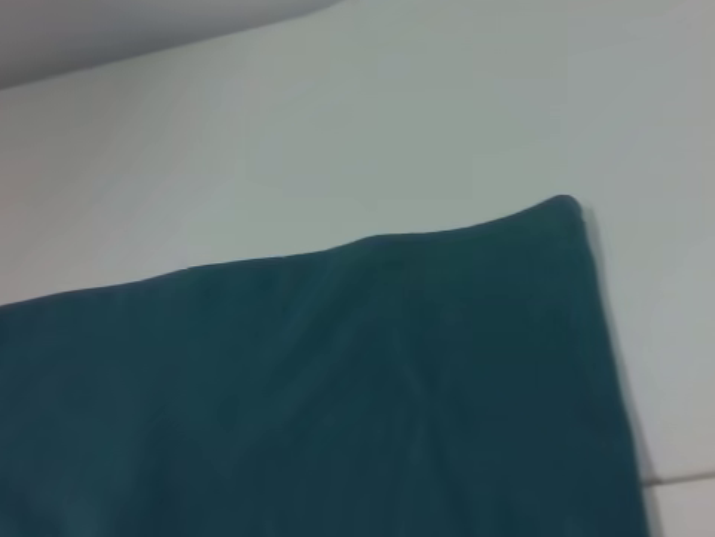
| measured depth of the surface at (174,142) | 66.0 cm |
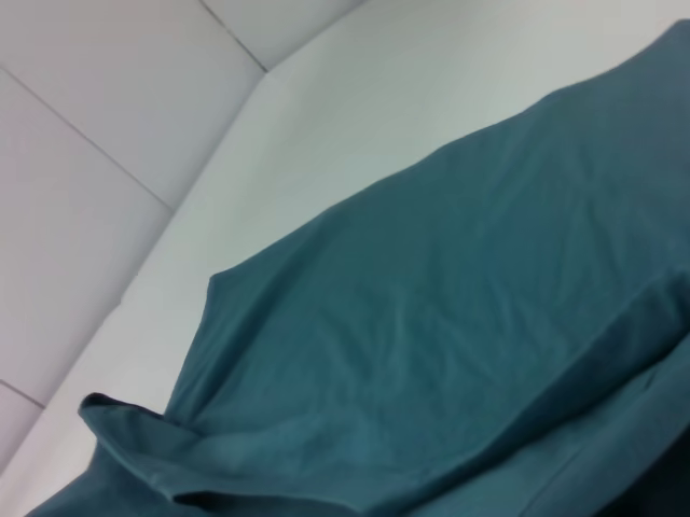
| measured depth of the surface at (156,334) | 80.7 cm |
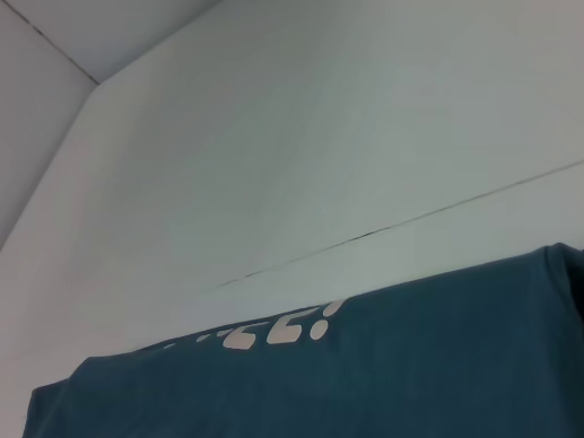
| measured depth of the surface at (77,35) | 119.9 cm |
